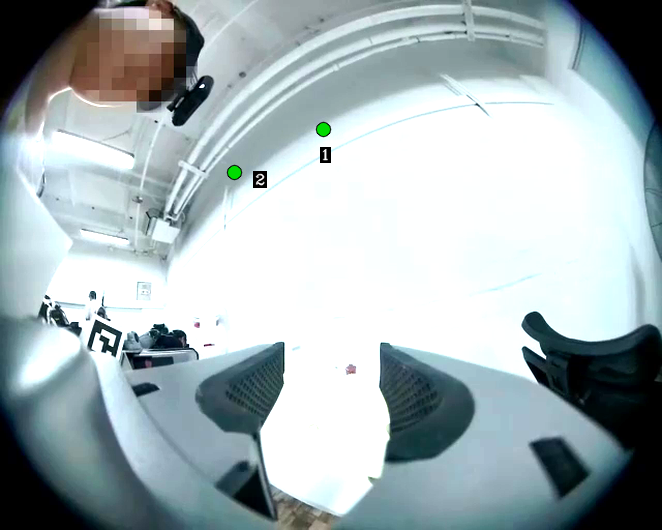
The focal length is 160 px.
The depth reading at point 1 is 102.6 centimeters.
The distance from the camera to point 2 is 161.8 centimeters.
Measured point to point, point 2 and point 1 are 131.0 centimeters apart.
